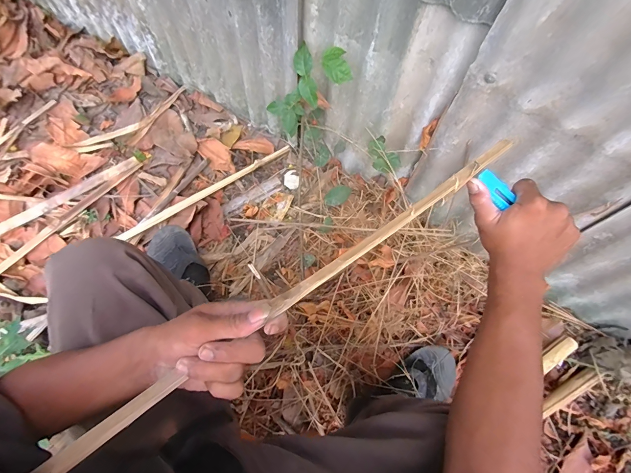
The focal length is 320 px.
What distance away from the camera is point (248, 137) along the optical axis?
1.01 meters

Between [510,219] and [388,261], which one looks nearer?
[510,219]

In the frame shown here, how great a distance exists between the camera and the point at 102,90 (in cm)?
113.5

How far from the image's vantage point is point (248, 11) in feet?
2.34

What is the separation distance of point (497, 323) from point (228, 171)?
816mm

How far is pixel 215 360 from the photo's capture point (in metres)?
0.26

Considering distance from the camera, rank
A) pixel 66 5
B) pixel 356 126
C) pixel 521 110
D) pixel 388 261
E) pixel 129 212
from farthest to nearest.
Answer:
1. pixel 66 5
2. pixel 129 212
3. pixel 356 126
4. pixel 388 261
5. pixel 521 110

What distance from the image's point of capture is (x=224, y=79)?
3.196ft

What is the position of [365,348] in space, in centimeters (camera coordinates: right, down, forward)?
(11.9, 26.7, 75.4)

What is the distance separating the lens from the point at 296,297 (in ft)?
0.96

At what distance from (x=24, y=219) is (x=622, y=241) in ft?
4.67

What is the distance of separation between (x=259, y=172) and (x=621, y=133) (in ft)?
2.62

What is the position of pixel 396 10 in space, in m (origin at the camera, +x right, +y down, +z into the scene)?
(0.147, -0.410, 0.593)

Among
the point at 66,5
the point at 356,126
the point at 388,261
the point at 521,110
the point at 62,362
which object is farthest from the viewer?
the point at 66,5

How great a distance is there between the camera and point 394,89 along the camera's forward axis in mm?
696

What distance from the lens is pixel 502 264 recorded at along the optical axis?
359mm

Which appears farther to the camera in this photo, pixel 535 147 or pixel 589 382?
pixel 589 382

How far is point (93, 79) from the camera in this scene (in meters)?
1.14

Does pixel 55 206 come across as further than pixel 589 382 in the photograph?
Yes

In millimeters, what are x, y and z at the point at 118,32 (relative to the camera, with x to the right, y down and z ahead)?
(-681, -704, 1114)

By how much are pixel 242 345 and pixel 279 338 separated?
51.9cm

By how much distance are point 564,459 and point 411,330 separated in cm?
41.2

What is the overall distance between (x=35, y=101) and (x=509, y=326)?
1507mm
